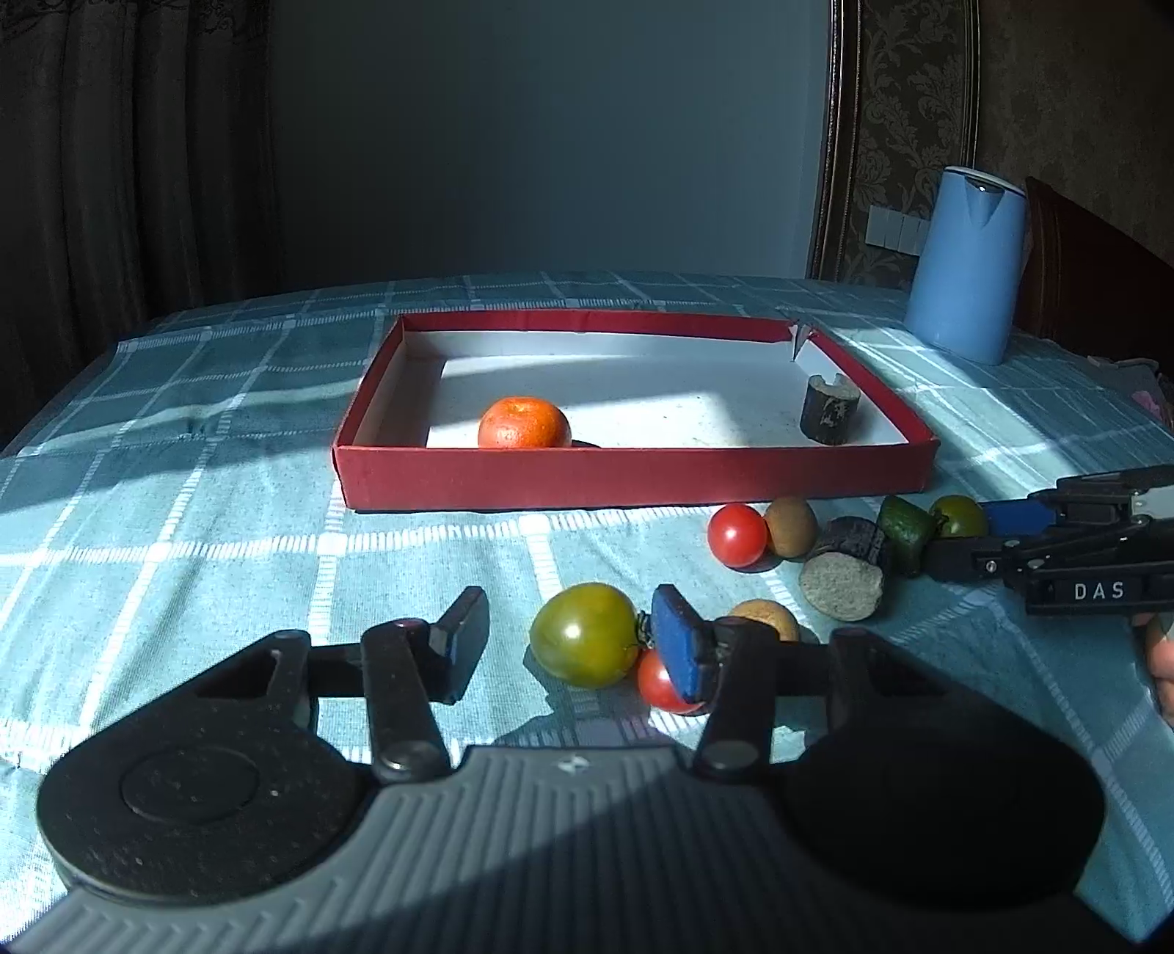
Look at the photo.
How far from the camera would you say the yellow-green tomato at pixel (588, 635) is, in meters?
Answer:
0.158
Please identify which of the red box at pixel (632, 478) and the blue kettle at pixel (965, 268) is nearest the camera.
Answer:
red box
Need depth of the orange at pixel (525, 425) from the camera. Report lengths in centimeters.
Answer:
24.8
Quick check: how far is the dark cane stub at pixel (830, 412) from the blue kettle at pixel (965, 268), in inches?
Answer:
16.4
